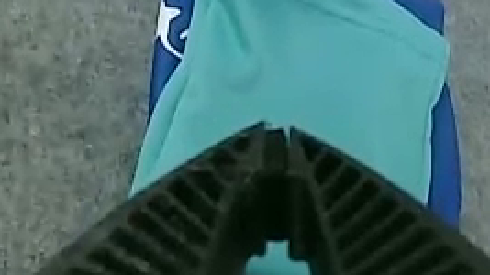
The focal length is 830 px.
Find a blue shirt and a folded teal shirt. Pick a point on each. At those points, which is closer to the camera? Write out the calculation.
Blue shirt: at (441, 131), depth: about 47.5 cm
Folded teal shirt: at (309, 68), depth: about 41.5 cm
Compare the depths: 41.5 < 47.5
Answer: folded teal shirt
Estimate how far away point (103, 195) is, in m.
0.37
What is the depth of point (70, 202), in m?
0.36
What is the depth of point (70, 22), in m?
0.40
